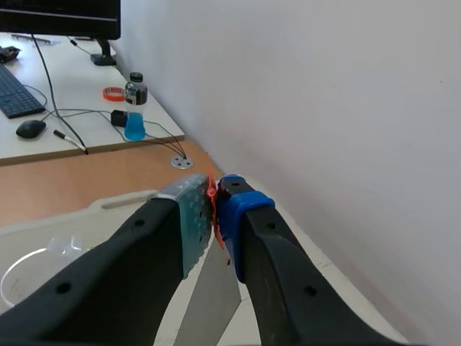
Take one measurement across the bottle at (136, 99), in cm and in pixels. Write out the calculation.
Physical size ≈ 22.7 cm
Opposite edges: (136, 72), (136, 140)
Size in the image = 140 − 72 = 68 px
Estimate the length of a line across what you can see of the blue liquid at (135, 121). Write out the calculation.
Physical size ≈ 9.2 cm
Opposite edges: (135, 112), (135, 140)
Size in the image = 140 − 112 = 28 px
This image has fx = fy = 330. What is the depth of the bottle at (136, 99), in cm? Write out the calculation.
Distance from the camera = focal length × physical size / size in the image = 330 × 22.7 / 68 = 110.2 cm
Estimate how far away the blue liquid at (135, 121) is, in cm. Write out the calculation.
Distance from the camera = focal length × physical size / size in the image = 330 × 9.2 / 28 = 108.4 cm
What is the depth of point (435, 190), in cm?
54.5
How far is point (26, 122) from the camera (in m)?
1.013
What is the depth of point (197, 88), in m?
1.107
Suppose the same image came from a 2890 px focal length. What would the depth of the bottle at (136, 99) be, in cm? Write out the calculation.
Distance from the camera = focal length × physical size / size in the image = 2890 × 22.7 / 68 = 964.8 cm
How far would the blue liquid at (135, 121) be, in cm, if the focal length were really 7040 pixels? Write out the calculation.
Distance from the camera = focal length × physical size / size in the image = 7040 × 9.2 / 28 = 2313.1 cm
